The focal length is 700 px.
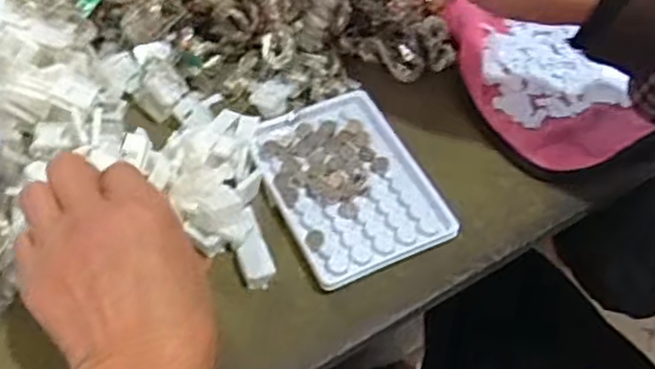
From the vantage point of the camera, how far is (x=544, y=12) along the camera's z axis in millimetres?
393

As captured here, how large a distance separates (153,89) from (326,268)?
176 millimetres

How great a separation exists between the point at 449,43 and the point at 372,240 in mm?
175

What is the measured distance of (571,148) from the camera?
47.4cm

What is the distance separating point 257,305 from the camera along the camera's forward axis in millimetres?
406

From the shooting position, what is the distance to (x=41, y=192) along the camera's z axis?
0.348 metres

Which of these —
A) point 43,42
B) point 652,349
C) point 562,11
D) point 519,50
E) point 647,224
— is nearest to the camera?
point 562,11

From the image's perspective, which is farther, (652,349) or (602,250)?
(652,349)

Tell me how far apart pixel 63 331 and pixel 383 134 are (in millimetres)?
242

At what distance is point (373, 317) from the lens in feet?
1.340

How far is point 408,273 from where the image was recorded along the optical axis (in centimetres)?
42.7

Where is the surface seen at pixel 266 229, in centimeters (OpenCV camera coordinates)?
(-3.8, 2.9, 43.8)

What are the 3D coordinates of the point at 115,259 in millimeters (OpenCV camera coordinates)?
(-96, 34, 314)

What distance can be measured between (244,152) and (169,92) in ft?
0.238

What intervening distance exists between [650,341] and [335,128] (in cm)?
93.1

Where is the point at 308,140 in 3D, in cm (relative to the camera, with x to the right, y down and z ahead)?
(-1.3, -2.9, 46.4)

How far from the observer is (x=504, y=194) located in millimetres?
461

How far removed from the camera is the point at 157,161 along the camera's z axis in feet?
1.419

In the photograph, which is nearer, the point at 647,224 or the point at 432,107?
the point at 432,107

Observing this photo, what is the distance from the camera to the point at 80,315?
313mm

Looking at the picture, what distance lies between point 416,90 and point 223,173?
16.0cm

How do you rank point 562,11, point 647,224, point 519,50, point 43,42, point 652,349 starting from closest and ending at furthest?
point 562,11 < point 43,42 < point 519,50 < point 647,224 < point 652,349
